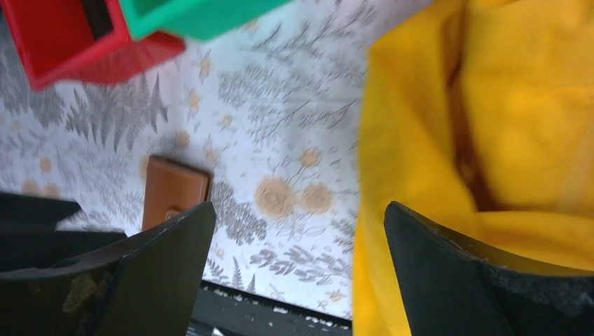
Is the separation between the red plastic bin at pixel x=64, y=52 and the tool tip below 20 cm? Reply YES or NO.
NO
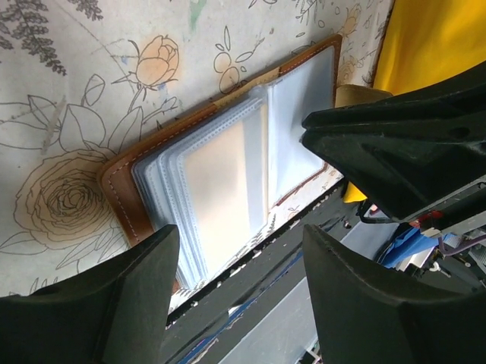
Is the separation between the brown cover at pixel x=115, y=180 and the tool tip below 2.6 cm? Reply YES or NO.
NO
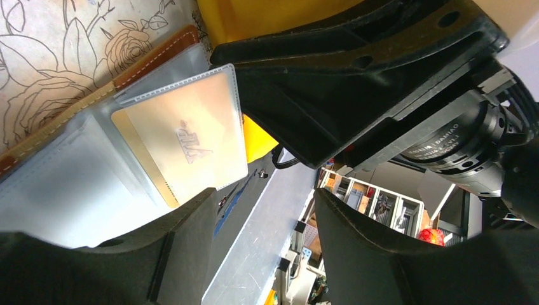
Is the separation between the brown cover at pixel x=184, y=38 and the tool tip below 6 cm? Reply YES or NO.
NO
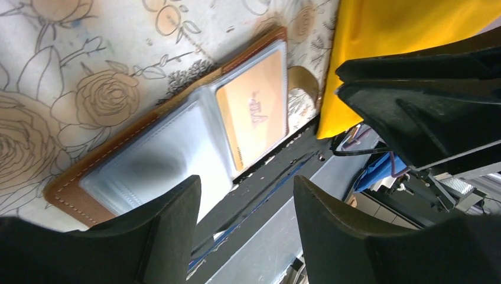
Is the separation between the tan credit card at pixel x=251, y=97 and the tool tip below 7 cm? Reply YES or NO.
YES
